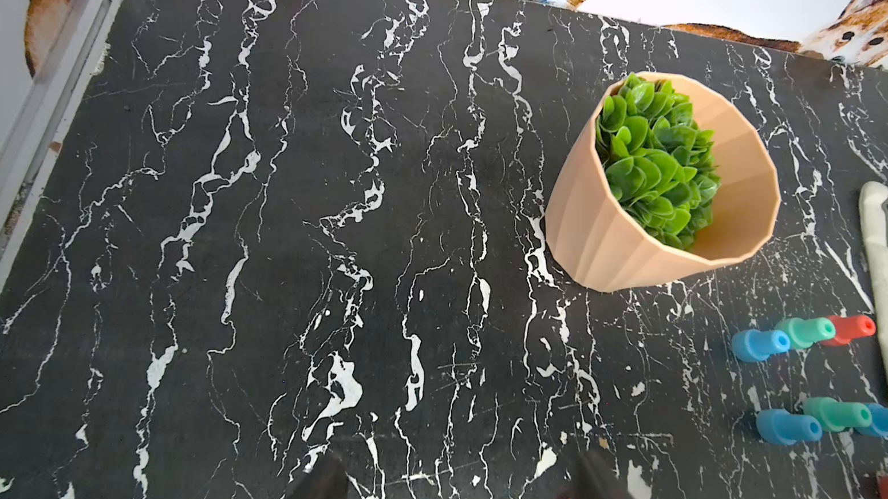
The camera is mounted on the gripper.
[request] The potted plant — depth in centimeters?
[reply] 24.6
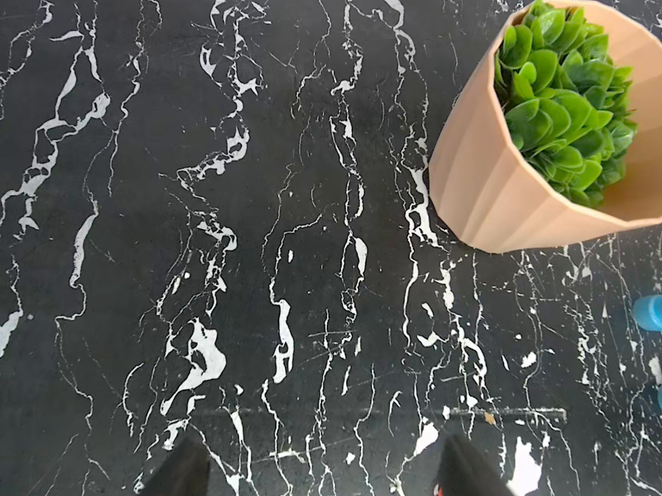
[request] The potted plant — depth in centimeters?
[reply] 23.2
